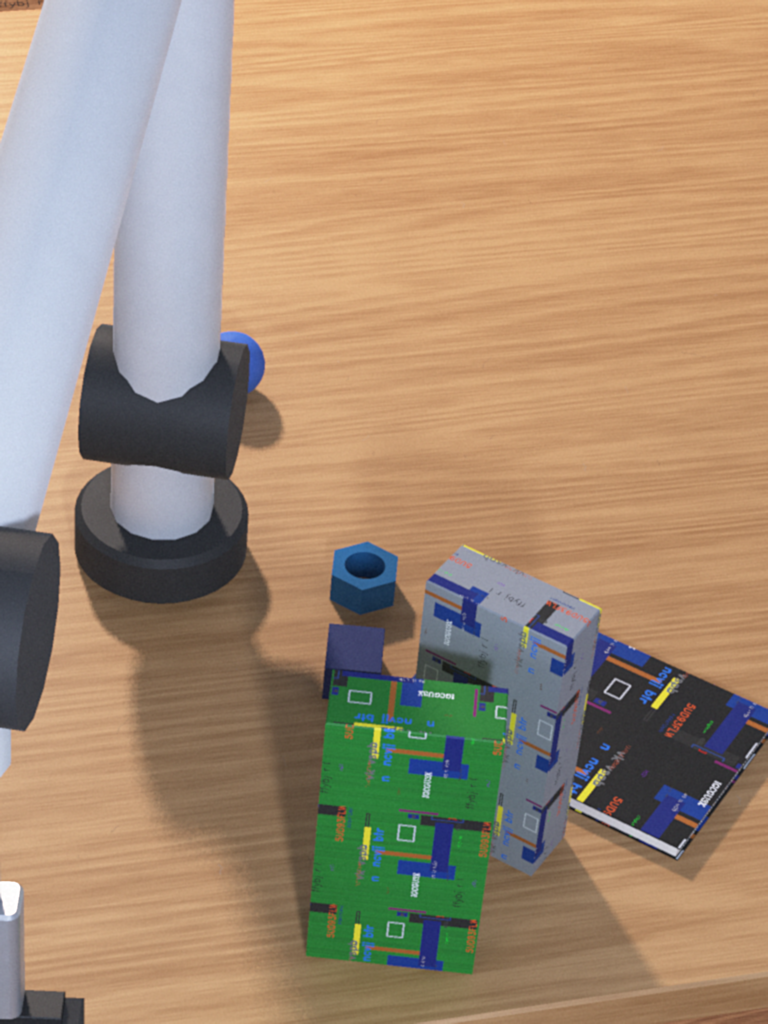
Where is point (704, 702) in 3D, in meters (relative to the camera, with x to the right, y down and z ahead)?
(0.186, 0.110, 1.663)

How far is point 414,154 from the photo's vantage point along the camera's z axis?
2098 millimetres

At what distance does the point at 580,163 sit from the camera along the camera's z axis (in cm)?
210.5

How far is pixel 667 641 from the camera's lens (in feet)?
5.626

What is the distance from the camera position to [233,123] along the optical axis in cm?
211.2

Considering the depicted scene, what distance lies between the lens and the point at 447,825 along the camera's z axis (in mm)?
1434

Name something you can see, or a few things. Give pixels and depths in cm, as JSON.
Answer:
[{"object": "nut", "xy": [365, 567], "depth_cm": 173.3}]

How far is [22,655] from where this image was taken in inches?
43.91

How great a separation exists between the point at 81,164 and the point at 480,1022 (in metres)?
0.516

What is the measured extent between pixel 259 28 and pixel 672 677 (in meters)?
0.764

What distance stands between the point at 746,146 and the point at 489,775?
861 mm

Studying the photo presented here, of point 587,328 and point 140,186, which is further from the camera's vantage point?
point 587,328

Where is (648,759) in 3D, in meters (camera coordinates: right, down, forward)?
(0.150, 0.140, 1.623)

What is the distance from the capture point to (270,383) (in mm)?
1878

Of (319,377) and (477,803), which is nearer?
(477,803)

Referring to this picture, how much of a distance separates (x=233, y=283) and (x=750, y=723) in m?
0.520

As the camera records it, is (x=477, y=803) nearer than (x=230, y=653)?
Yes

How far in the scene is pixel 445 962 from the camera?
59.07 inches
